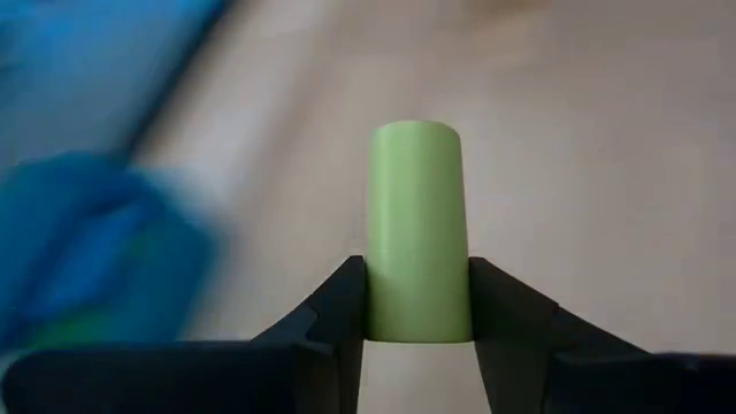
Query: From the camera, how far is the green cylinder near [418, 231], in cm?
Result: 9.8 cm
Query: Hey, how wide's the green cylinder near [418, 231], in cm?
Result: 2.7 cm
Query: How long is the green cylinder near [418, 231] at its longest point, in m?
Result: 0.060 m
